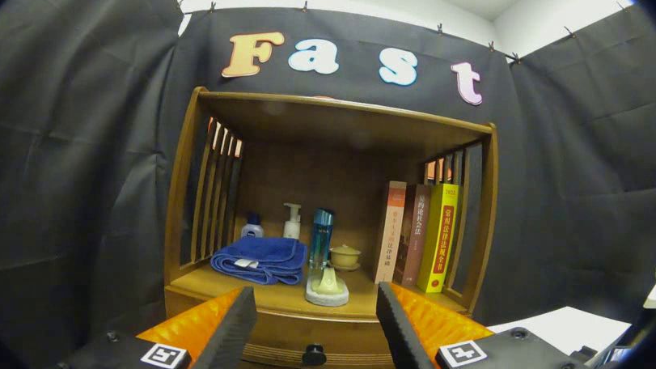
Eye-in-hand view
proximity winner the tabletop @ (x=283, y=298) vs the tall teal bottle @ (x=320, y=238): The tabletop.
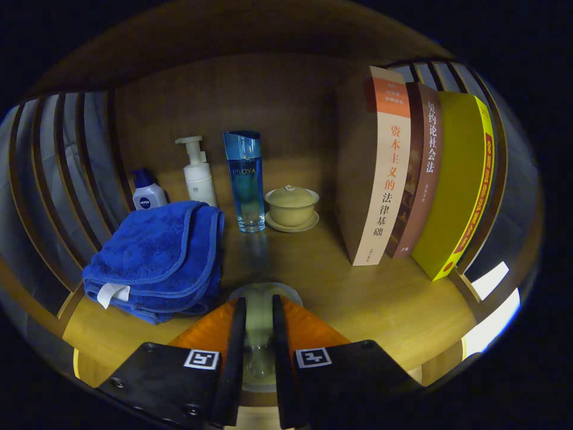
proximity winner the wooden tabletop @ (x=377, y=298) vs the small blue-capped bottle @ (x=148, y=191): The wooden tabletop.
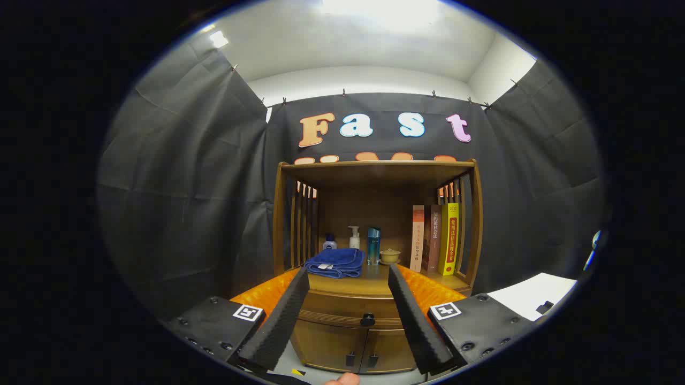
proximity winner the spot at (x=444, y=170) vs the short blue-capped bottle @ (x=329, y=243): The spot at (x=444, y=170).
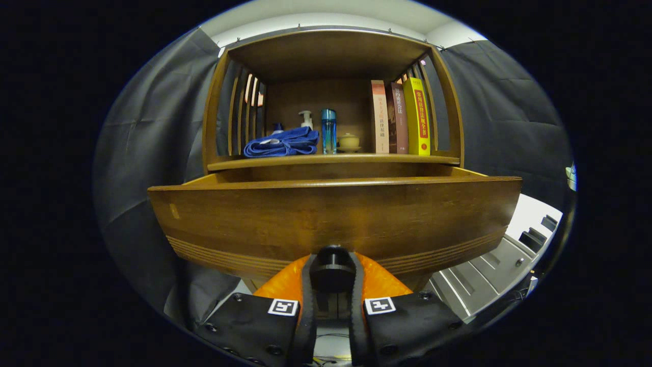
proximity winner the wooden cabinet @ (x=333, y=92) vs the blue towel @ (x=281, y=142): The blue towel.
